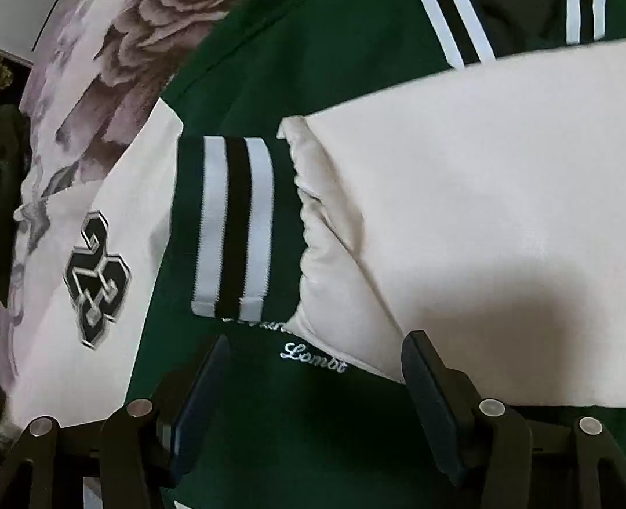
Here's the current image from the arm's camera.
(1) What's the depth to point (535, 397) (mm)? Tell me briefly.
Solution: About 119 mm from the camera.
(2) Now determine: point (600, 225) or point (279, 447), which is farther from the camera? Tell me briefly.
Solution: point (279, 447)
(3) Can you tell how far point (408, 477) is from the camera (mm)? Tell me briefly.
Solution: Around 128 mm.
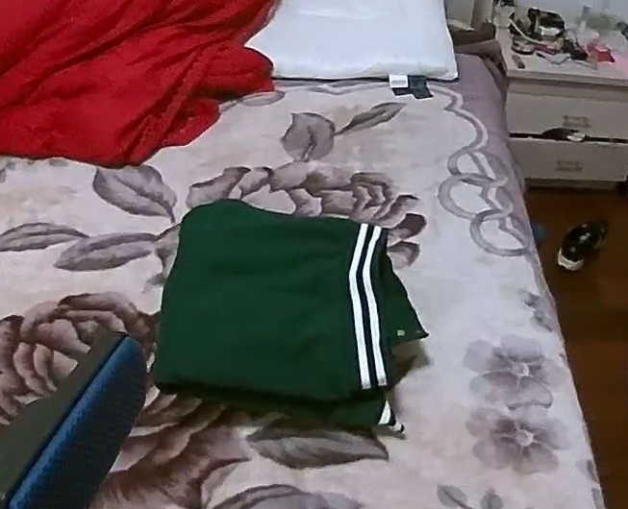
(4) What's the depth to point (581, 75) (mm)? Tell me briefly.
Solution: About 1646 mm from the camera.
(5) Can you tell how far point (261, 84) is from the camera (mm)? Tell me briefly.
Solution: Around 1590 mm.
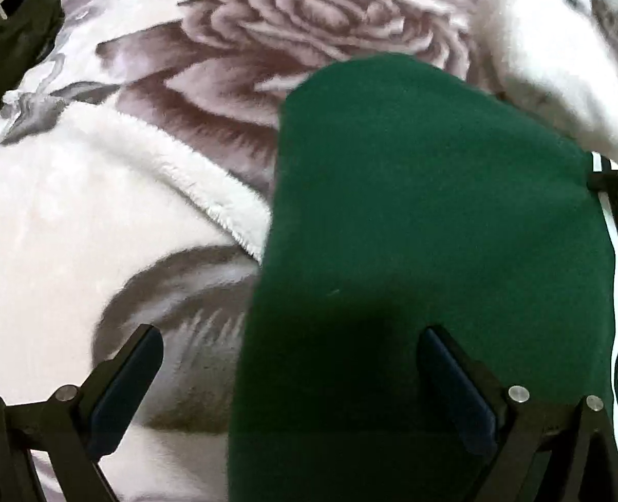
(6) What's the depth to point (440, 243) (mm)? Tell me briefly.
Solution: About 127 mm from the camera.
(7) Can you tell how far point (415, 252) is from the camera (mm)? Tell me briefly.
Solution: Around 128 mm.
